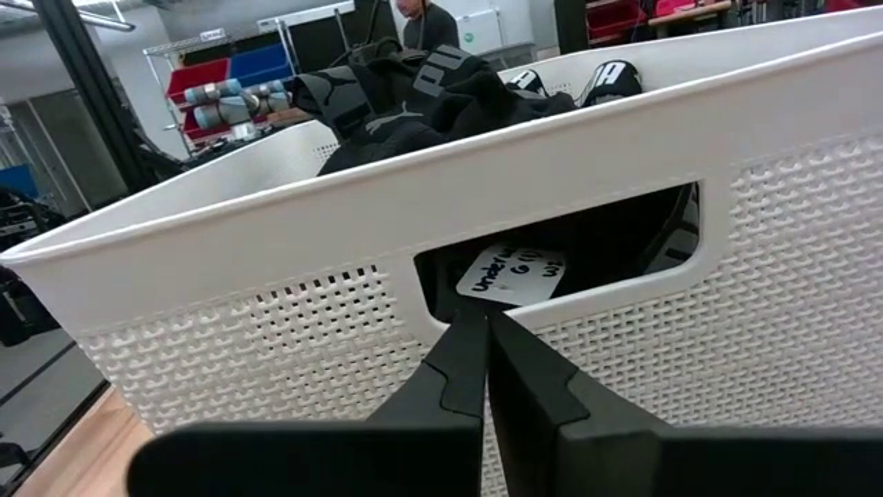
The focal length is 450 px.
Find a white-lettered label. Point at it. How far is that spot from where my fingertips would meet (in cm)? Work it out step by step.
Where the fingertips would meet: pixel (486, 327), depth ≈ 10.9 cm
White-lettered label: pixel (513, 275), depth ≈ 17.3 cm
Forward = object depth - fingertip depth = 17.3 - 10.9 = 6.4 cm
Right of the fingertips ≈ 1.7 cm
Down from the fingertips ≈ -0.9 cm
Total distance = √(forward² + right² + down²) = √(6.4² + 1.7² + (-0.9)²) = 6.7 cm
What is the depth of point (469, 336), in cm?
8.7
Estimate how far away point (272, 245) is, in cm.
11.8
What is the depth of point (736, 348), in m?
0.146
